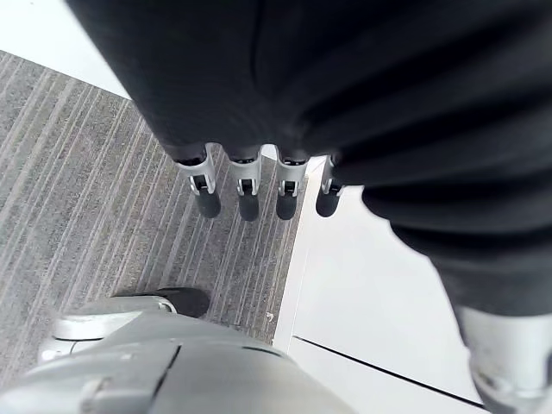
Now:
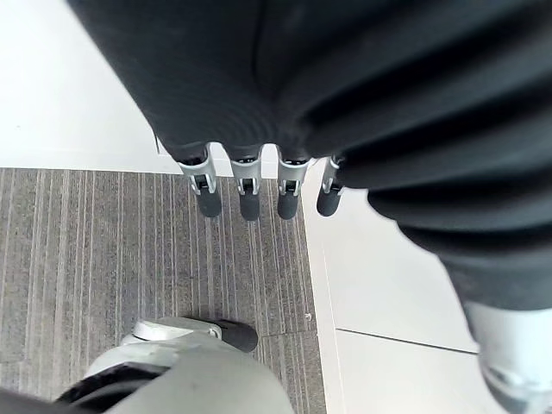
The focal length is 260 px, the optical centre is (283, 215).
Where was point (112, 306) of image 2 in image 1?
[65, 229]
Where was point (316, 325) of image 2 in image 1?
[275, 329]
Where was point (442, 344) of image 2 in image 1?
[409, 374]
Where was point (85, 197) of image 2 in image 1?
[84, 112]
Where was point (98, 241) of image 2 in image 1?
[79, 159]
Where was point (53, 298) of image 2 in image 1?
[9, 199]
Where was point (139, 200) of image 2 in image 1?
[137, 134]
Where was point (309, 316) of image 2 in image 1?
[270, 316]
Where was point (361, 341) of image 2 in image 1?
[316, 354]
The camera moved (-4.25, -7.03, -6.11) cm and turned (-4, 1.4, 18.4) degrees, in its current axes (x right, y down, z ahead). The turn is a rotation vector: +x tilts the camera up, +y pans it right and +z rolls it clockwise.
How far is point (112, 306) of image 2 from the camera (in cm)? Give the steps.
Match in image 1: (65, 229)
Lens distortion: small
Without the rotation = (65, 229) rotated by (4, -1.4, -18.4) degrees = (69, 281)
Disparity in x = 69 - 112 = -43 px
Pixels from centre = 69 - 283 = -214 px
Depth = (focal length * move right - pixels from centre * move ahead) / disparity = (260 * (-4.25) - (-214) * (-6.11)) / (-43) = (-1105 - 1307.54) / (-43) = -2412.54 / (-43) = 56.1 cm
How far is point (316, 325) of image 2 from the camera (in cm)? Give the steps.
Match in image 1: (275, 329)
Lens distortion: small
Without the rotation = (275, 329) rotated by (4, -1.4, -18.4) degrees = (302, 306)
Disparity in y = 306 - 325 = -19 px
Pixels from centre = 306 - 215 = 91 px
Depth = (focal length * move down - pixels from centre * move ahead) / disparity = (260 * (-7.03) - 91 * (-6.11)) / (-19) = (-1827.8 - (-556.01)) / (-19) = -1271.79 / (-19) = 66.9 cm
